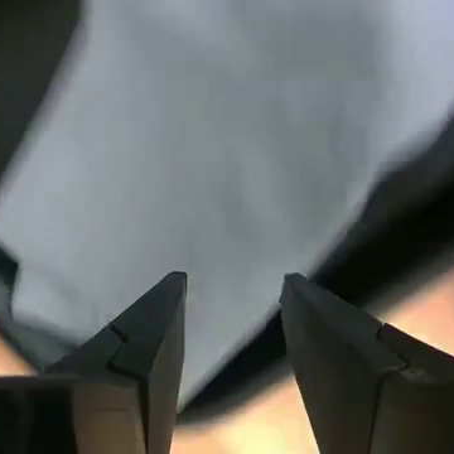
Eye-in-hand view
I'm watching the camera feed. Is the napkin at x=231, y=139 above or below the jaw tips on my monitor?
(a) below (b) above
b
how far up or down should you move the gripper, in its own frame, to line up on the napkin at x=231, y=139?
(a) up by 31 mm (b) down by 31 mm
a
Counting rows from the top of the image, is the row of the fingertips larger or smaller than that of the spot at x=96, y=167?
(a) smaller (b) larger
b
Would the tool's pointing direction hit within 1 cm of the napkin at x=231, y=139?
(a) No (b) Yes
a
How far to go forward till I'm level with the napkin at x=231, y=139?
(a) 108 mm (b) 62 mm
b
